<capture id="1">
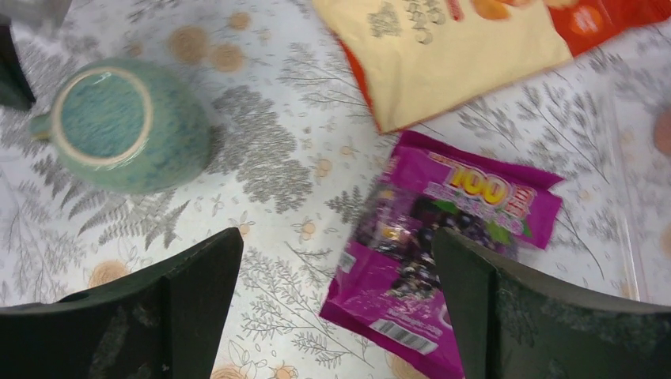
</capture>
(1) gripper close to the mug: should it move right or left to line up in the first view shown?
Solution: Left.
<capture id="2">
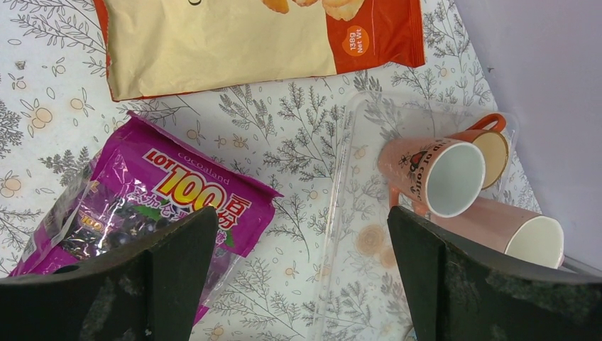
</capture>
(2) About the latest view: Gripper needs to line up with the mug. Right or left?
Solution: Right.
